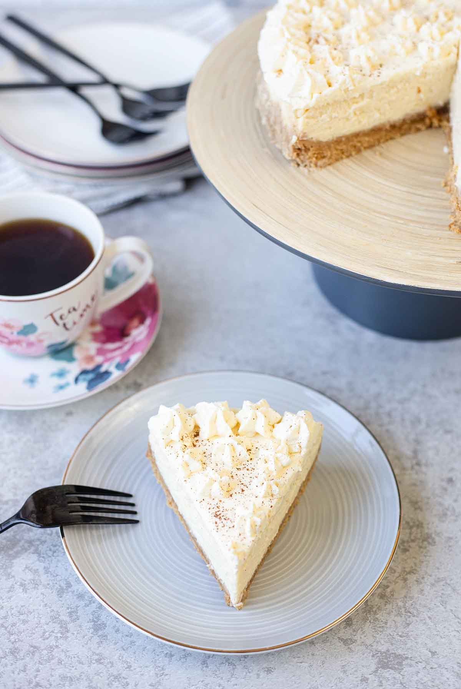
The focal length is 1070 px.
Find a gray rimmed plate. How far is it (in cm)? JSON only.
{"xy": [298, 558], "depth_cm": 64.8}
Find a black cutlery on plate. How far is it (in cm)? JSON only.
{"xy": [126, 101], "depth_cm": 91.5}
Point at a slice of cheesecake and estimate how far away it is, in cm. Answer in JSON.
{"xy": [232, 480], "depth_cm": 62.9}
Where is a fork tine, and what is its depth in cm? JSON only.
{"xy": [96, 519], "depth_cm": 65.0}
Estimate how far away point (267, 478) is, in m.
0.627
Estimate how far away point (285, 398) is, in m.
0.712
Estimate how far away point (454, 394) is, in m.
0.767
